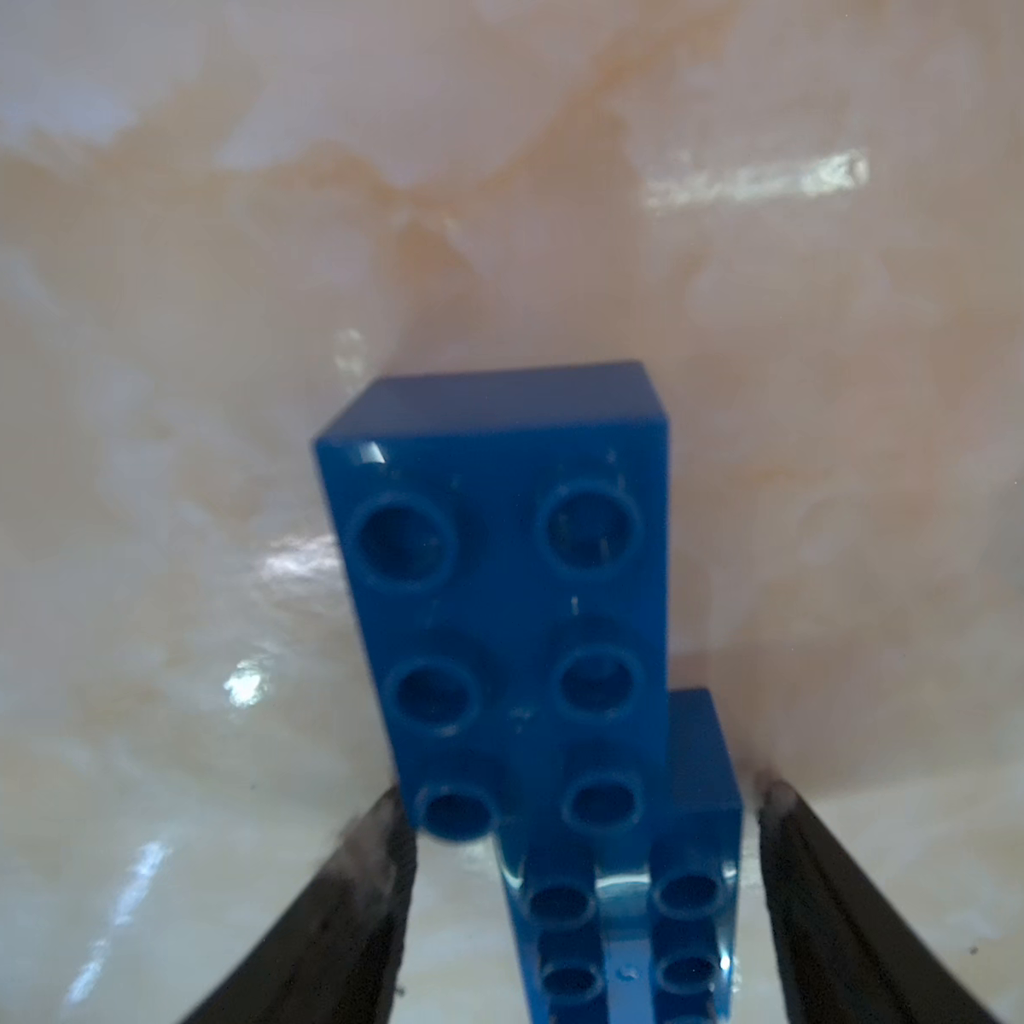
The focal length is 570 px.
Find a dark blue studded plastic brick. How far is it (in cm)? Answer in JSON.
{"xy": [503, 552], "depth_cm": 5.5}
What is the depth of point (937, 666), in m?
0.09
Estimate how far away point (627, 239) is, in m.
0.06
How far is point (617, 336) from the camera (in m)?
0.07
